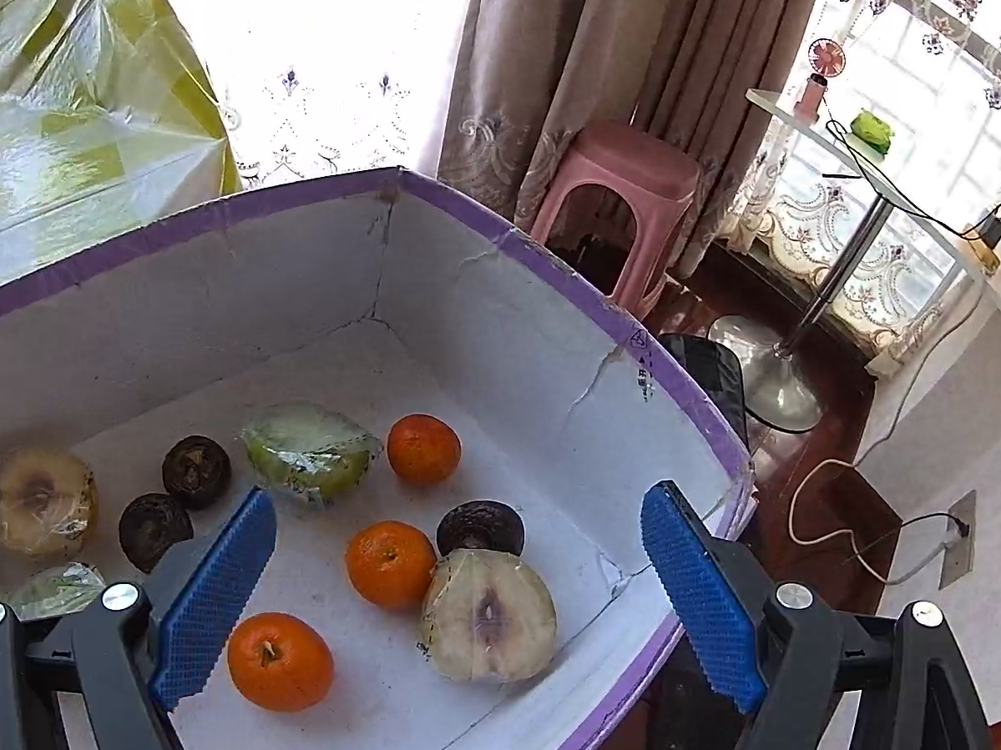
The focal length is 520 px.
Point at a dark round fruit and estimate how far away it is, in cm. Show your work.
Position in the image: (487, 526)
Edge pixels: (438, 528), (523, 528)
Size in the image = 523 - 438 = 85 px
Real size ~ 4.0 cm
Depth = focal length * real size / size in the image = 520 * 4.0 / 85 = 24.5 cm
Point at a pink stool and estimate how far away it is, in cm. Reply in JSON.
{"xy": [654, 176], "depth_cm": 96.5}
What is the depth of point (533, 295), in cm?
25.2
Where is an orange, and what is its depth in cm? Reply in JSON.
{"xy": [279, 657], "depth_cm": 16.5}
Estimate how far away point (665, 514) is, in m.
0.098
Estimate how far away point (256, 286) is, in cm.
26.5
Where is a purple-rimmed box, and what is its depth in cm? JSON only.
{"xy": [376, 296], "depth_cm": 33.6}
